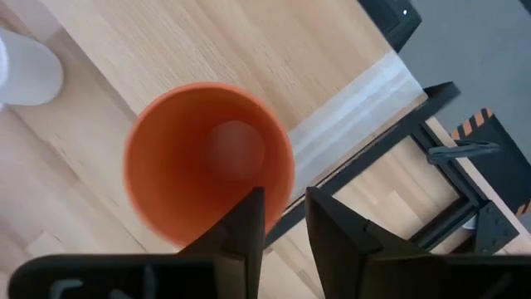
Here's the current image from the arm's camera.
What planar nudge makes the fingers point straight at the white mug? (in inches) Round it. 11 in left, 2 in up.
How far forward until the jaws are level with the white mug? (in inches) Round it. 8 in.
